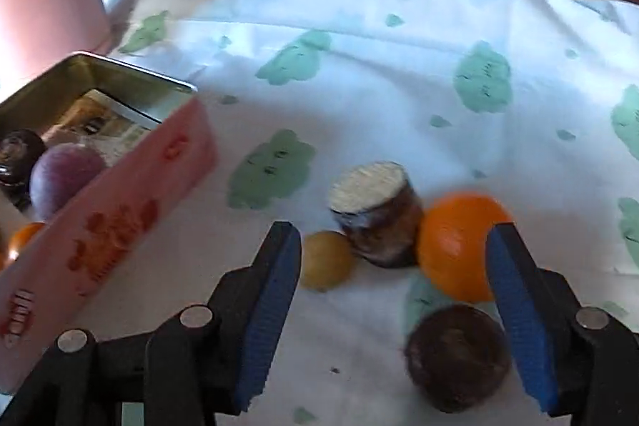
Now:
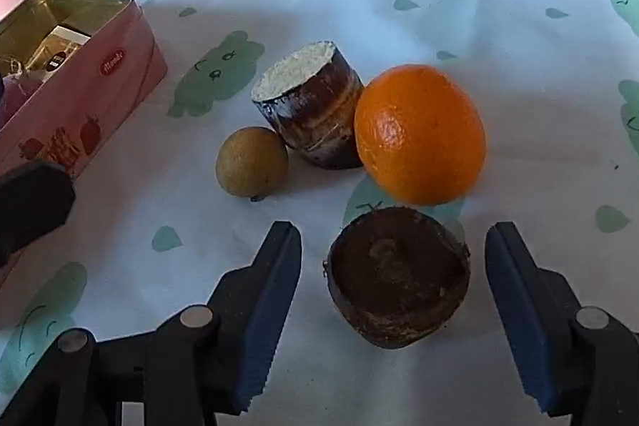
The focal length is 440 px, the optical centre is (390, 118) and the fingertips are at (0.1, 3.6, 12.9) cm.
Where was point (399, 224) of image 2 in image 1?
[464, 319]
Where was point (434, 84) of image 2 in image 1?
[489, 209]
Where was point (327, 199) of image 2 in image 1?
[387, 292]
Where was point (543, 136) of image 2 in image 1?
[559, 246]
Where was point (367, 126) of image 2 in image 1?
[434, 240]
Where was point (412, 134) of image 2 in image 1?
[471, 249]
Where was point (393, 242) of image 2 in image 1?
[460, 331]
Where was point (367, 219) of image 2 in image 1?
[440, 315]
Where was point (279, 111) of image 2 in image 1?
[359, 223]
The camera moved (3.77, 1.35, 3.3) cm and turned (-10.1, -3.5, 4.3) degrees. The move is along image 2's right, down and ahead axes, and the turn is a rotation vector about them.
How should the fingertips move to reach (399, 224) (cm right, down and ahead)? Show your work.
Same point in image 1: (464, 319)
Lens distortion: too large to triangulate
Depth ≈ 11.9 cm
Right of the camera = (x − centre x) × depth / focal length = (399 − 390) × 11.9 / 440 = 0.2 cm
Down from the camera = (y − centre y) × depth / focal length = (224 − 118) × 11.9 / 440 = 2.9 cm
Offset = (right, down, depth) − fingertips = (0.2, 2.9, 11.9) − (0.1, 3.6, 12.9) = (0.1, -0.7, -1.0) cm
Would closing now pinch that exact spot? yes
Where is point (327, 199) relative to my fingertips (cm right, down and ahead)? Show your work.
Same point in image 1: (387, 292)
Lens distortion: small
With the camera's turn undone = (387, 292) rotated by (10.1, 3.5, -4.3) degrees = (423, 206)
Shift in x = 423 − 327 = 96 px
Pixels from centre = 423 − 390 = 33 px
Depth = (focal length × move right − pixels from centre × move ahead) / shift = (440 × 3.77 − 33 × 3.3) / 96 = (1658.8 − 108.9) / 96 = 1549.9 / 96 = 16.1 cm
Right of the camera = (x − centre x) × depth / focal length = (327 − 390) × 16.1 / 440 = -2.3 cm
Down from the camera = (y − centre y) × depth / focal length = (199 − 118) × 16.1 / 440 = 3.0 cm
Offset = (right, down, depth) − fingertips = (-2.3, 3.0, 16.1) − (0.1, 3.6, 12.9) = (-2.4, -0.6, 3.2) cm
Would closing now pinch that exact spot? no
